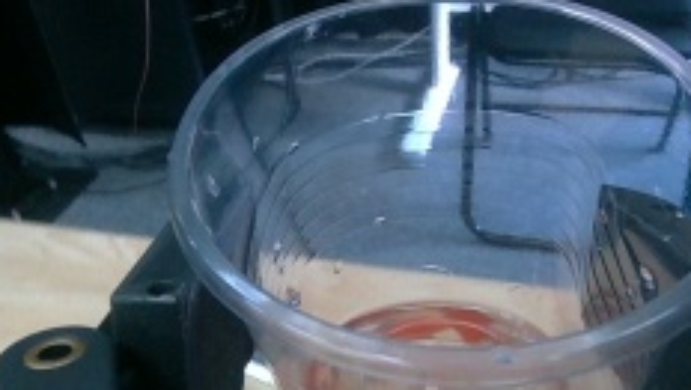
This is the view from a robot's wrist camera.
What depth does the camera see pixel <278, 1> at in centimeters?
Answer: Roughly 154.8 cm.
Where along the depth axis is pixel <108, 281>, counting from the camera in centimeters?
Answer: Roughly 47.2 cm.
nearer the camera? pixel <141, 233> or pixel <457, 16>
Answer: Pixel <457, 16>.
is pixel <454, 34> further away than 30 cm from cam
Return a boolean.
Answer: False
